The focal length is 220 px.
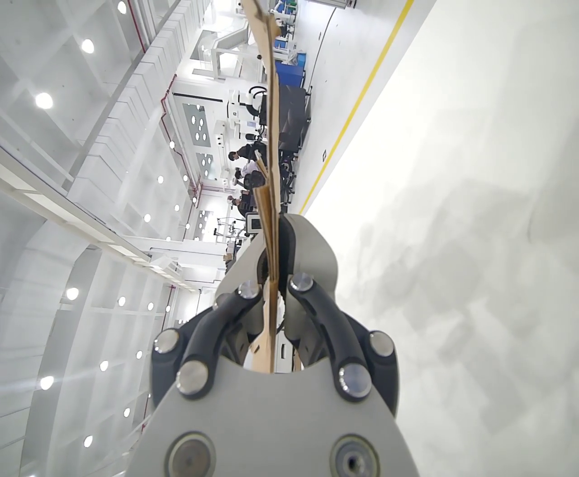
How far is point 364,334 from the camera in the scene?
74mm

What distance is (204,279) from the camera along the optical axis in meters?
6.95

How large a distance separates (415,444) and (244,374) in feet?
0.98

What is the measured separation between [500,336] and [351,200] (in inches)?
12.85

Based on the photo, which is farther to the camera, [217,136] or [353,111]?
[217,136]

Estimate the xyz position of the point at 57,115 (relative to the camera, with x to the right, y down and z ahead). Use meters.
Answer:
(-3.738, -1.873, 3.289)

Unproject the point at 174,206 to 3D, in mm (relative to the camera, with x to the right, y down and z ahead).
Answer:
(-3446, -687, 6903)

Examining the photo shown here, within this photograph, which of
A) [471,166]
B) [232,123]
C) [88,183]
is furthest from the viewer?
[88,183]

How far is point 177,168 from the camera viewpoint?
6680mm

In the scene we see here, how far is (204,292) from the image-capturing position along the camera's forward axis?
740.9 cm

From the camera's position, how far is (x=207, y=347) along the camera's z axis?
6.5cm

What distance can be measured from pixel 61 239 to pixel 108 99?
2917 mm

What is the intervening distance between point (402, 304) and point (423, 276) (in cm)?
5.2

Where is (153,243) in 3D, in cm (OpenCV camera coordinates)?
(-319.8, 39.6, 531.7)

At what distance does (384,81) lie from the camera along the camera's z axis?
1486 mm

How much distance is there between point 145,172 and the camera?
17.972 ft

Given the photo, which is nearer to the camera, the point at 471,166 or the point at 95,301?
the point at 471,166

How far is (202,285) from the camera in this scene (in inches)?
283.54

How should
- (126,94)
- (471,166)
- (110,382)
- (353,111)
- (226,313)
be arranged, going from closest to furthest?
1. (226,313)
2. (471,166)
3. (353,111)
4. (126,94)
5. (110,382)

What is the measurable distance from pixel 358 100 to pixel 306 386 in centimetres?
231.5

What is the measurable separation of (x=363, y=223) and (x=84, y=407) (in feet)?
21.69

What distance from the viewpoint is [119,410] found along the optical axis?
4.95m

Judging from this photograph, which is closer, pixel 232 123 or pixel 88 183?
pixel 232 123
